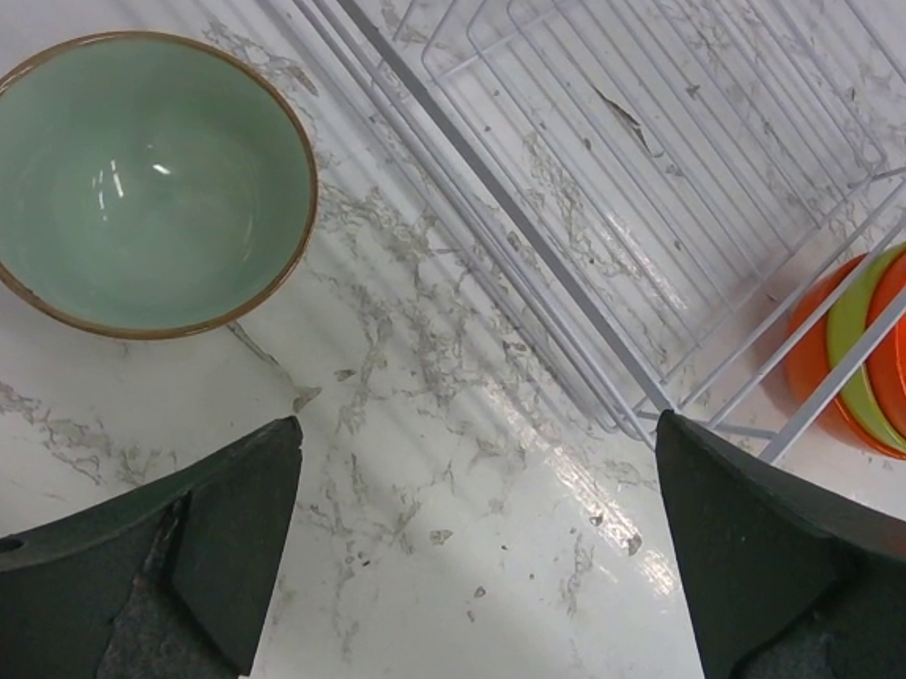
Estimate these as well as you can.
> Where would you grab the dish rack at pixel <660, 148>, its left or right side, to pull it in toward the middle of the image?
left
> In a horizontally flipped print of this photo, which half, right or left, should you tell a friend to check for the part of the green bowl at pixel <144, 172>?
right
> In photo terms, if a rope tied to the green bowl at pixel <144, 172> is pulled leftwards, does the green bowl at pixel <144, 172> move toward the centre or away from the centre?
away from the centre
